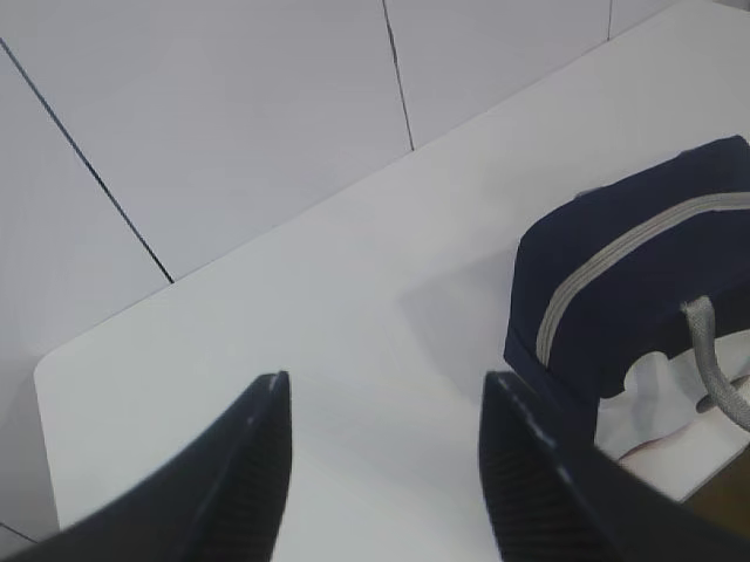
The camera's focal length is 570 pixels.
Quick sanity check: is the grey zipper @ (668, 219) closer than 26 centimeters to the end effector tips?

No.

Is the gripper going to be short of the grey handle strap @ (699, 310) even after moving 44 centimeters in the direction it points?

No.

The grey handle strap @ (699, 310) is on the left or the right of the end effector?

Right.

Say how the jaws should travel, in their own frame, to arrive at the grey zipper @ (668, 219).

19.2 centimeters right; 4.0 centimeters down; 27.3 centimeters forward.

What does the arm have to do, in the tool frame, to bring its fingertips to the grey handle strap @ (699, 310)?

19.7 centimeters right; 8.5 centimeters down; 22.6 centimeters forward.

